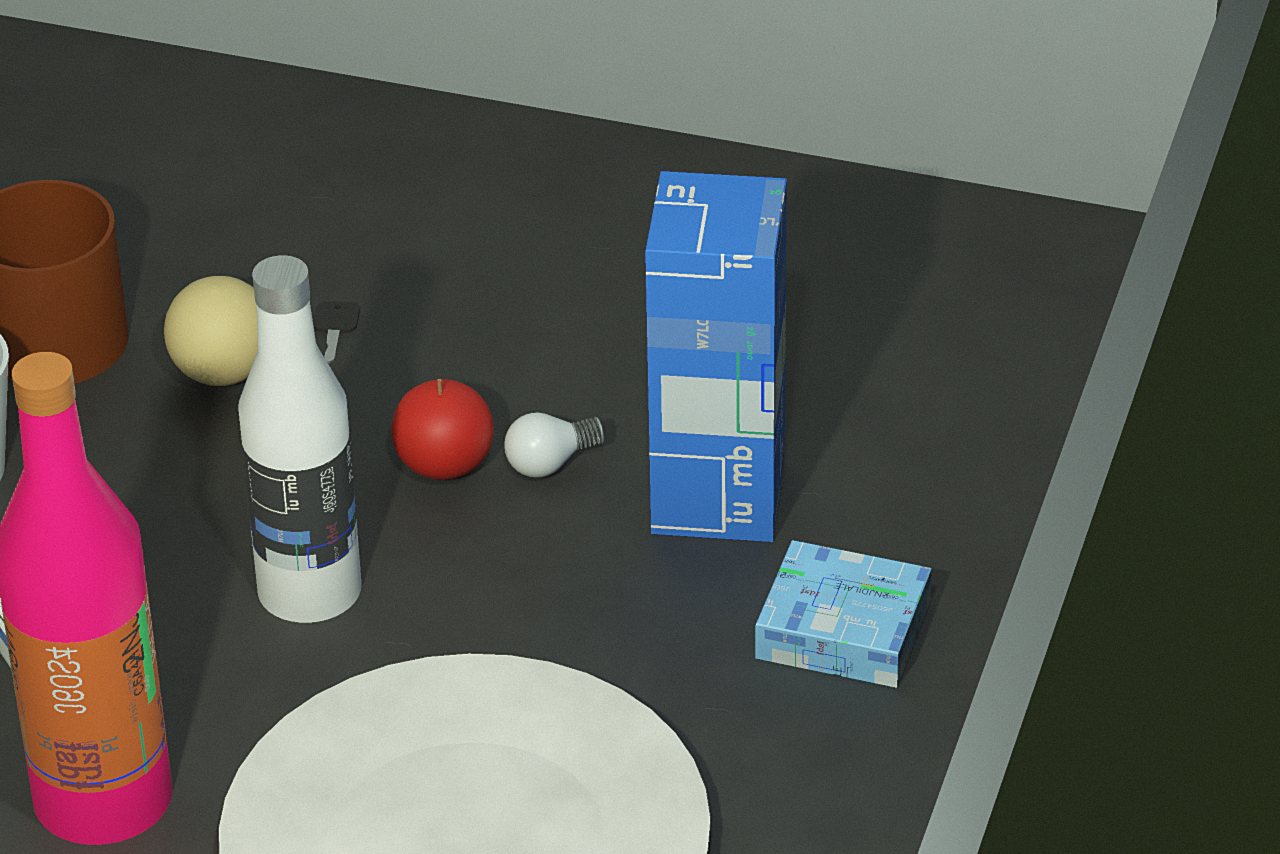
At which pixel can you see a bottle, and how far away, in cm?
(79, 628), 214.5 cm

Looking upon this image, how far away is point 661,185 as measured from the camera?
2.336 metres

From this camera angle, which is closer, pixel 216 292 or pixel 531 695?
pixel 531 695

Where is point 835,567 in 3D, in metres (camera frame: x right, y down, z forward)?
(0.111, 0.080, 2.365)

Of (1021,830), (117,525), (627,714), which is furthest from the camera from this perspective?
(627,714)

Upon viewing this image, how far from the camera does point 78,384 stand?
2.542 metres

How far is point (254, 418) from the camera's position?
7.519ft

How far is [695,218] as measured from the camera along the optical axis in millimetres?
2313

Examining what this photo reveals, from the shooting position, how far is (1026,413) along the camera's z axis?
2.507 metres

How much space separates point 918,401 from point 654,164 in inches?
11.34

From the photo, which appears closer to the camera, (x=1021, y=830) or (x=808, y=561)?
(x=1021, y=830)

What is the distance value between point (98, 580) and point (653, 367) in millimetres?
374

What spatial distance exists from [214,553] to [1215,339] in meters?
0.739

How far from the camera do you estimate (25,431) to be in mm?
2094

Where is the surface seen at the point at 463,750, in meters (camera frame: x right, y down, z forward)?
(-0.097, 0.178, 2.292)

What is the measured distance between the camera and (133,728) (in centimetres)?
220.6

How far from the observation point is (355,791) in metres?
2.270

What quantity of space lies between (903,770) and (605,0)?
0.631m
